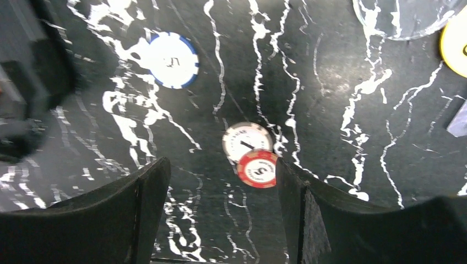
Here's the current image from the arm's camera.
pixel of the red chip: (x=256, y=169)
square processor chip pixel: Square processor chip not visible
fingertip-to-white chip at (x=245, y=139) distance: 5 cm
pixel of the blue-rimmed chip: (x=174, y=60)
